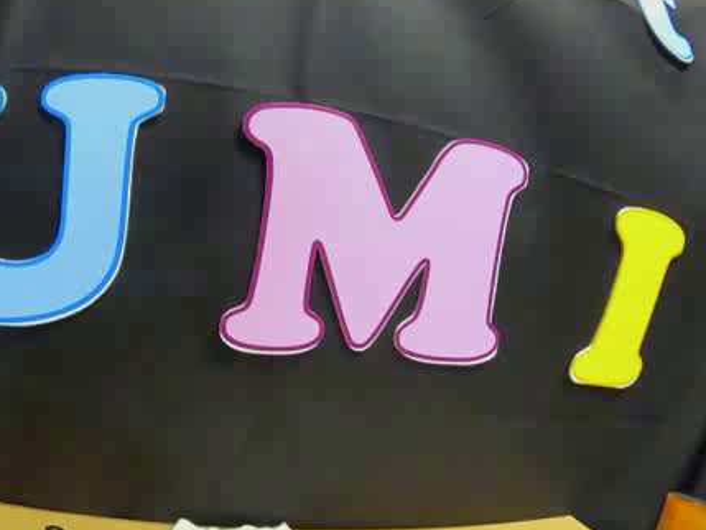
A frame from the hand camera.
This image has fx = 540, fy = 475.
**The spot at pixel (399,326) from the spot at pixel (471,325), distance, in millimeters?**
92

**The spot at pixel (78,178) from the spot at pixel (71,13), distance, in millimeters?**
239

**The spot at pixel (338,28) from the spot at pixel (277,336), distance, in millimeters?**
420

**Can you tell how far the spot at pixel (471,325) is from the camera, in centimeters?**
62.1

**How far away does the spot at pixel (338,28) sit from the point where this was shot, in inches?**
22.9

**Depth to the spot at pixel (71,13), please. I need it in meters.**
0.492

